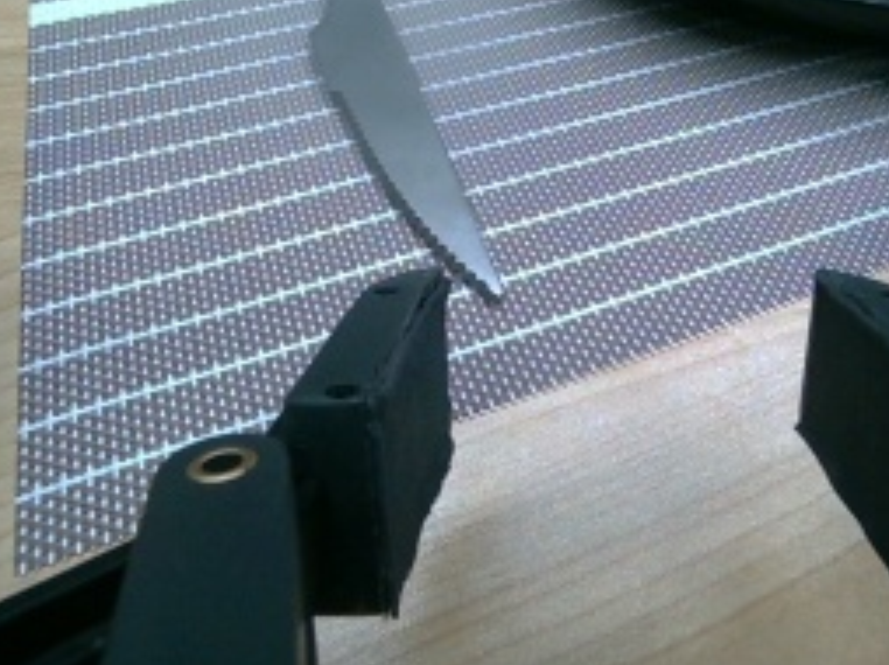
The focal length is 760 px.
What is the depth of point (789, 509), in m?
0.121
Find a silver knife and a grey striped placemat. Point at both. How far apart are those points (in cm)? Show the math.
Silver knife: at (358, 54), depth ~ 19.0 cm
Grey striped placemat: at (698, 152), depth ~ 17.3 cm
Gap across the image ~ 8.6 cm
Depth gap = 19.0 - 17.3 = 1.7 cm
Total distance = sqrt(gap across the image**2 + depth gap**2) = sqrt(8.6**2 + 1.7**2) = 8.8 cm
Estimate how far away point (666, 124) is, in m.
0.179
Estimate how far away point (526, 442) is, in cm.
12.6
